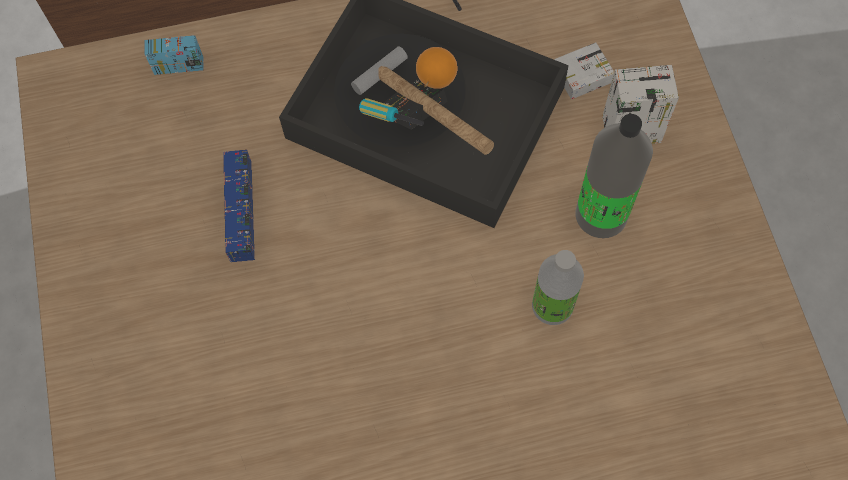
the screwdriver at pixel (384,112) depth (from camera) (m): 1.8
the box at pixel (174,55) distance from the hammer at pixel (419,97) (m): 0.4
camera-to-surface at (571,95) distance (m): 1.9
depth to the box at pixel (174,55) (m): 1.9
